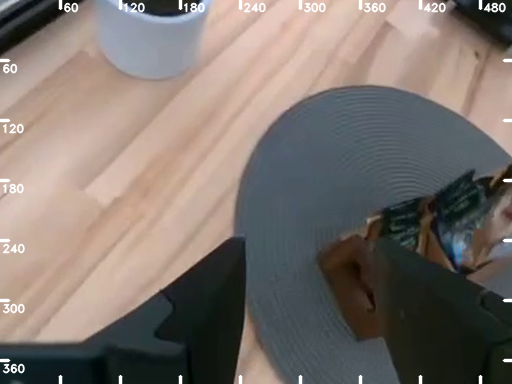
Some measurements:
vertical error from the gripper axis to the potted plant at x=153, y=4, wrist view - 7.1 centimetres up
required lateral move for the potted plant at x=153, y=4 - left
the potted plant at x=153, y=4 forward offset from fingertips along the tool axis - 28.2 centimetres
